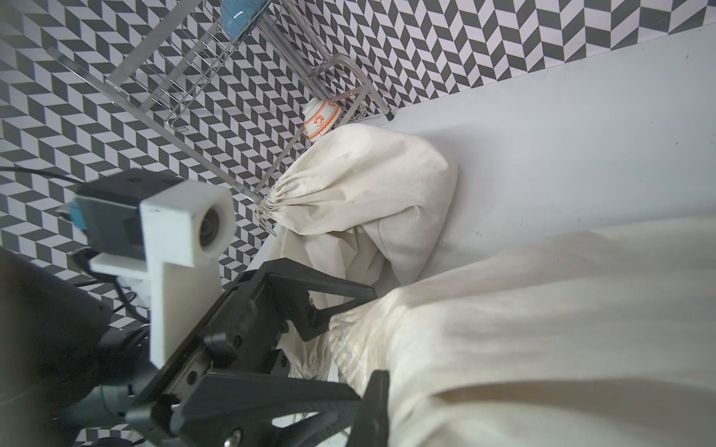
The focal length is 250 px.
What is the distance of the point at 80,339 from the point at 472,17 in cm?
49.1

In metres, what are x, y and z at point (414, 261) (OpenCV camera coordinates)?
(0.053, 0.033, 0.278)

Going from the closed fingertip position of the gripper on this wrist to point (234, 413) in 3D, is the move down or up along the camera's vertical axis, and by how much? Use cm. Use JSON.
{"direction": "down", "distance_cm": 2.7}

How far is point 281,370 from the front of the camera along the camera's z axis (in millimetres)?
160

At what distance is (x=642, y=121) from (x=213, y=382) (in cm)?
37.4

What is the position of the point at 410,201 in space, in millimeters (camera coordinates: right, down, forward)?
(48, -29, 275)

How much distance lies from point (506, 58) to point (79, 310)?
49.6cm

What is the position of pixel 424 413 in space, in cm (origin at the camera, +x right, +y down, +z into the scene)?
(1.5, 4.6, 6.6)

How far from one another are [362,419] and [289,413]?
0.226 ft

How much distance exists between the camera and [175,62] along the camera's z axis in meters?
0.515

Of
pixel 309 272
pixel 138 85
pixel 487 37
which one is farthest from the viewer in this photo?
pixel 138 85

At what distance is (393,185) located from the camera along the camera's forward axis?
0.282m

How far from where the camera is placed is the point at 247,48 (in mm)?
636

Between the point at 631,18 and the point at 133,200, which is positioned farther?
the point at 631,18

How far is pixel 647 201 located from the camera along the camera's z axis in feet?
0.633

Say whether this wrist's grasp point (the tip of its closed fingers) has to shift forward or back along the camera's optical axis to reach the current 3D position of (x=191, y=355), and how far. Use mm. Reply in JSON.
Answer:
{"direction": "forward", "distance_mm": 30}

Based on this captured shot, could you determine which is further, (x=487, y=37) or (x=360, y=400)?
(x=487, y=37)

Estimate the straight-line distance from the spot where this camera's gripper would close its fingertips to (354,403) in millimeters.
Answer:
35

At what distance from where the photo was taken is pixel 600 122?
250 millimetres

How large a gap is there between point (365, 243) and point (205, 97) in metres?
0.591

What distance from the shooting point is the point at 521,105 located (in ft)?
1.067

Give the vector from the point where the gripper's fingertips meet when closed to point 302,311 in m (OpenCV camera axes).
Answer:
(-0.046, 0.004, 0.083)

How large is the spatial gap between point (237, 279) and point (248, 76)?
2.171 feet

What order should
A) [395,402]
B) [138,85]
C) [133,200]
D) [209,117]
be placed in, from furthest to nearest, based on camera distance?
[209,117]
[138,85]
[133,200]
[395,402]

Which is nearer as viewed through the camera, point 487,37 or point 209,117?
point 487,37

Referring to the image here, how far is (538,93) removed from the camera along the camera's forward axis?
32.1 cm

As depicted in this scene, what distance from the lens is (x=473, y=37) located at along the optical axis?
0.359 m
